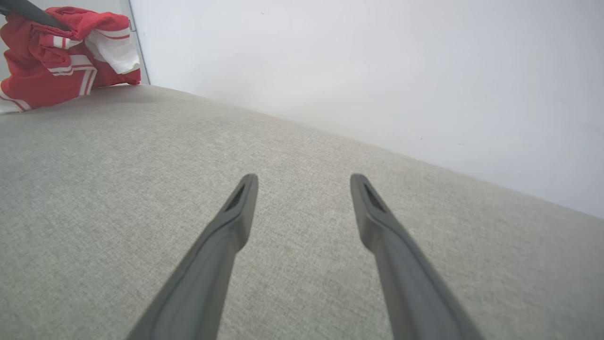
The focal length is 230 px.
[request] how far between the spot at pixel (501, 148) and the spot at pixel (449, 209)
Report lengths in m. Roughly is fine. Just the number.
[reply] 0.31
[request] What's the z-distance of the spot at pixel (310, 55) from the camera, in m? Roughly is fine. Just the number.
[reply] 0.52
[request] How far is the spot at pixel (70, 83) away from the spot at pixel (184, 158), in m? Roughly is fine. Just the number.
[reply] 0.27
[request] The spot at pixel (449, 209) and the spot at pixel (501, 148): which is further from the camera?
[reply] spot at pixel (501, 148)
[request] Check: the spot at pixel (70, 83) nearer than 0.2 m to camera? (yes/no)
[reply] no
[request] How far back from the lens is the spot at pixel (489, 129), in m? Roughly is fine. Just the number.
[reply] 0.42
